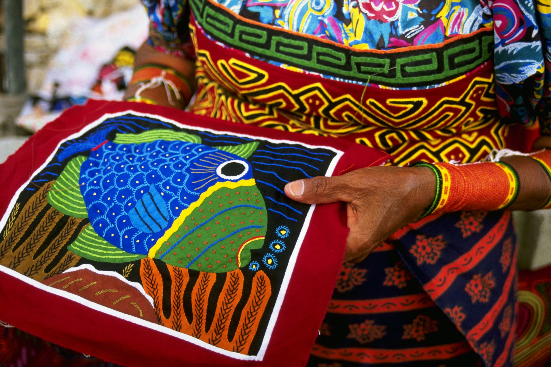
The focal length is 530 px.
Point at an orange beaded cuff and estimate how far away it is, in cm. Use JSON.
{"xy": [473, 186], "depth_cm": 50.2}
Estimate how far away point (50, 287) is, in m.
0.460
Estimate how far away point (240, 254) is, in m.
0.443
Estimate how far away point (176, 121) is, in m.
0.559
